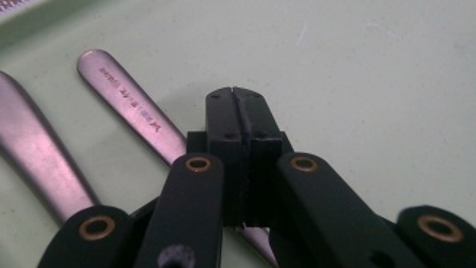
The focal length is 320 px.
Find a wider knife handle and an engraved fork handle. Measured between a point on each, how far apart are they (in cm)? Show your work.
Wider knife handle: pixel (13, 133), depth ≈ 9.3 cm
Engraved fork handle: pixel (123, 101), depth ≈ 11.0 cm
Difference in the image plane ≈ 3.0 cm
Depth difference = 11.0 - 9.3 = 1.7 cm
Straight-line distance = √(difference in the image plane² + depth difference²) = √(3.0² + 1.7²) = 3.4 cm
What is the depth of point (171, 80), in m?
0.12
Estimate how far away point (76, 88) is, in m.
0.11
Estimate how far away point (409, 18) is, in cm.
15.5
